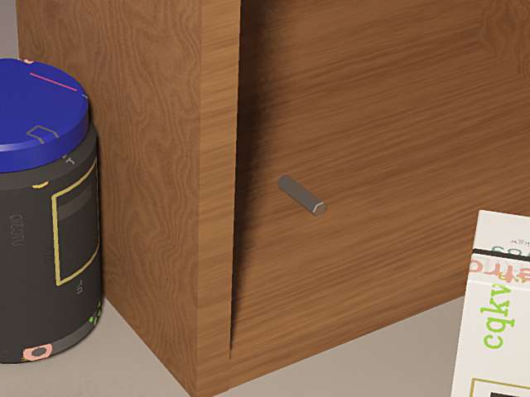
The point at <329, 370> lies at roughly 744 mm from the camera.
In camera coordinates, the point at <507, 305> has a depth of 692 mm.
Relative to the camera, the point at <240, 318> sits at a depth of 746 mm.
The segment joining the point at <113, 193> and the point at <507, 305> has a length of 192 mm.
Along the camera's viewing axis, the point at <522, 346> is 703 mm out.
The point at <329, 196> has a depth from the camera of 833 mm.
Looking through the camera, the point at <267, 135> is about 880 mm away.
